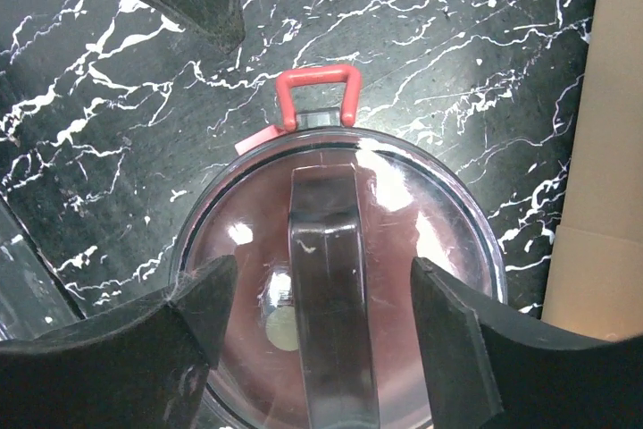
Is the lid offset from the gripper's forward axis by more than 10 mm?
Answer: Yes.
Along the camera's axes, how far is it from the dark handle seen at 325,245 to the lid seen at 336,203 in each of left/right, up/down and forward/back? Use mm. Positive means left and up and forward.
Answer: (-3, +14, +8)
